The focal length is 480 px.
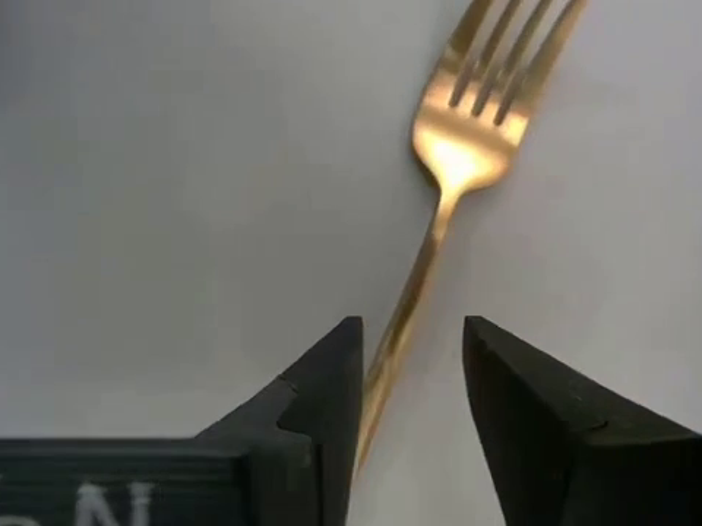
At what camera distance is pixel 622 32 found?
109 millimetres

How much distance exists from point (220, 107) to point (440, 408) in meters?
0.096

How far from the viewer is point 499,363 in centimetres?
8.2

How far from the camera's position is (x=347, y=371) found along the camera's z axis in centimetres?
7.9

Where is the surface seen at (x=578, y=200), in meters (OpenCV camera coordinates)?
(0.059, -0.016, 0.118)

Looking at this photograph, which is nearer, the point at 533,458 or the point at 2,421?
the point at 533,458

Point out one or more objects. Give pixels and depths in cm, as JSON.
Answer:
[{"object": "gold fork", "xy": [458, 139], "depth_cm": 11.4}]

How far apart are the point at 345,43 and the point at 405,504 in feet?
0.411

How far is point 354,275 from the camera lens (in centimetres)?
12.3

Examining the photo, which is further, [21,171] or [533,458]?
[21,171]

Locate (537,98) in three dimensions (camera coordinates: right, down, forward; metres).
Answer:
(0.046, -0.040, 0.112)

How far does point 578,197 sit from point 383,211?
0.050 metres

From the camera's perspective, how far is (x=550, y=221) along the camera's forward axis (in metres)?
0.119

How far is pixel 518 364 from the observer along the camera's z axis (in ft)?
0.259

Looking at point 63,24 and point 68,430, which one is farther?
point 68,430

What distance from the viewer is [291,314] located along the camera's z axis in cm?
12.5

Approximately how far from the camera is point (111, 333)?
0.125 metres

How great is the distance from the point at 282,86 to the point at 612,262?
0.313ft
